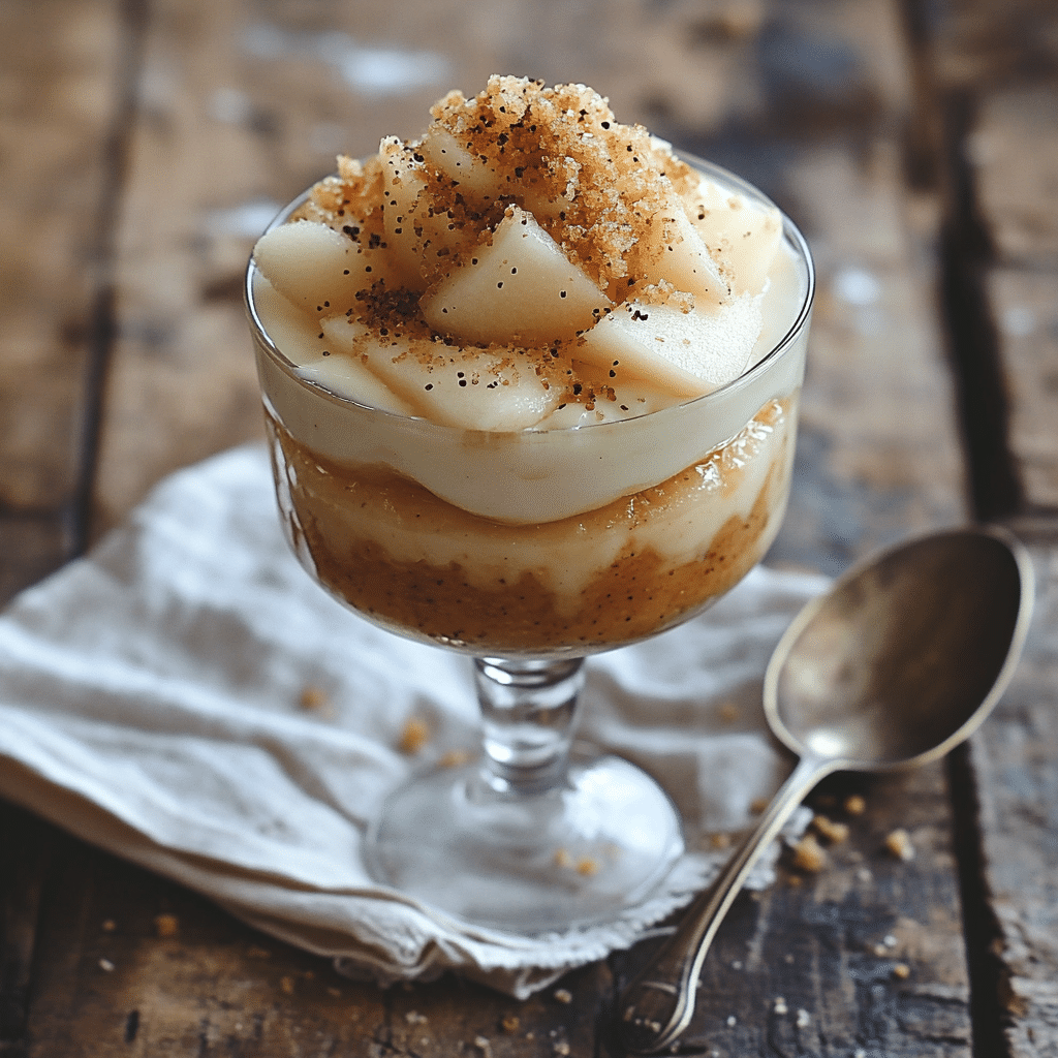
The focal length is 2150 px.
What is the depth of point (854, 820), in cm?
41.1
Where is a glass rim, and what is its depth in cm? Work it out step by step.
Pixel: (572, 429)
Edges: (272, 356), (813, 302)
Size in pixels = sqrt((813 - 272)**2 + (356 - 302)**2) = 544 px
True size ~ 8.7 cm
Depth = focal length * true size / size in pixels = 2150 * 8.7 / 544 = 34.4 cm
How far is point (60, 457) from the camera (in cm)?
50.2
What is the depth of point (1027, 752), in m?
0.42
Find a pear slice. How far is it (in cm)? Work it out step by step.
Pixel: (449, 378)
Edges: (327, 338), (549, 409)
Size in pixels = sqrt((549 - 327)**2 + (409 - 338)**2) = 233 px
True size ~ 3.5 cm
Depth = focal length * true size / size in pixels = 2150 * 3.5 / 233 = 32.3 cm
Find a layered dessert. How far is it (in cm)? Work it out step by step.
Pixel: (531, 373)
Edges: (459, 94), (595, 649)
Size in pixels = sqrt((595 - 459)**2 + (649 - 94)**2) = 571 px
True size ~ 9.0 cm
Depth = focal length * true size / size in pixels = 2150 * 9.0 / 571 = 33.9 cm
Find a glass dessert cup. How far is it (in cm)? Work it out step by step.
Pixel: (537, 599)
Edges: (469, 916), (696, 160)
Size in pixels = sqrt((696 - 469)**2 + (916 - 160)**2) = 789 px
True size ~ 12.9 cm
Depth = focal length * true size / size in pixels = 2150 * 12.9 / 789 = 35.2 cm
